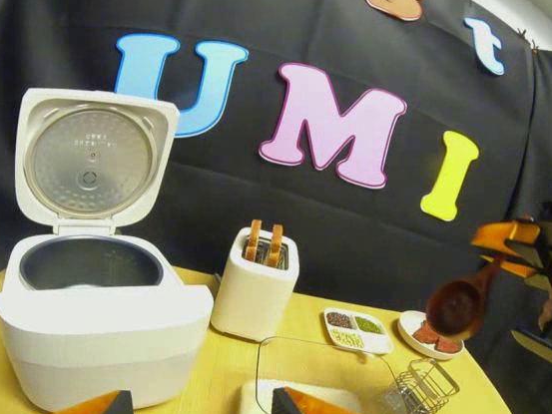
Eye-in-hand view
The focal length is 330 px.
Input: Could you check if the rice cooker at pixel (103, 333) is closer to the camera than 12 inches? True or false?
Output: True
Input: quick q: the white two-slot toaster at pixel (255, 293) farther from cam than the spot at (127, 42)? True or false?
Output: False
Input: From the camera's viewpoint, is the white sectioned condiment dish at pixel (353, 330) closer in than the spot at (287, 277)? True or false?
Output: False
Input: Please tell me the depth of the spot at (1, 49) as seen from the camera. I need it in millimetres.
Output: 550 millimetres
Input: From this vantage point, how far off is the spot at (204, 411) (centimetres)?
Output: 33.9 centimetres
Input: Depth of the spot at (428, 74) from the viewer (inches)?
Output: 31.6 inches
